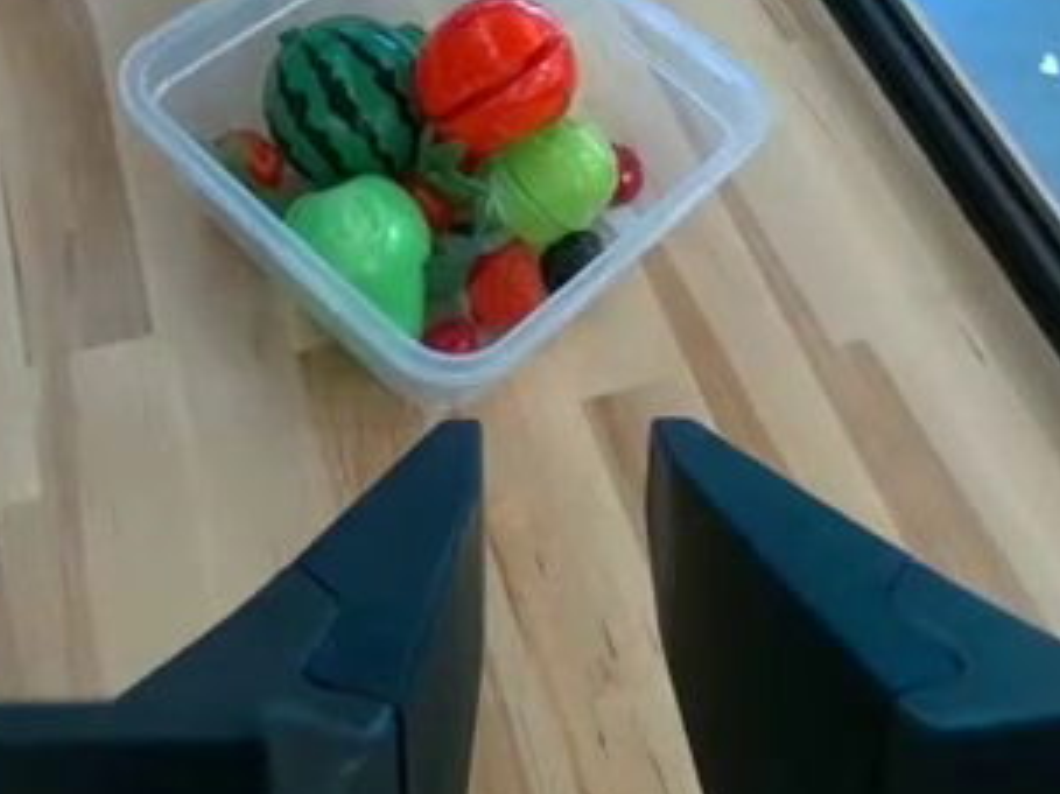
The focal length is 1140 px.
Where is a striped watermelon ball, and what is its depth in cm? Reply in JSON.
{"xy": [348, 85], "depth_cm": 39.3}
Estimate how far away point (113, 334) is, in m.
0.396
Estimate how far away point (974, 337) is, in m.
0.438
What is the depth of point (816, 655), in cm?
6.5
